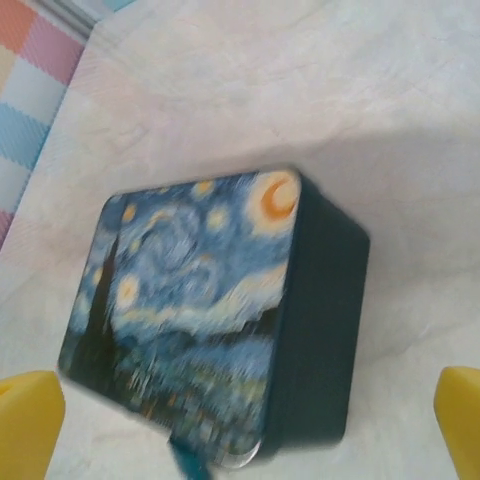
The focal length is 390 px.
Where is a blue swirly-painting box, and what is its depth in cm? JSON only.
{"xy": [213, 324], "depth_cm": 18.0}
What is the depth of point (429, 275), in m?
0.20
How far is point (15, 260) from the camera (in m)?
0.58
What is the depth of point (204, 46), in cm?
42.2
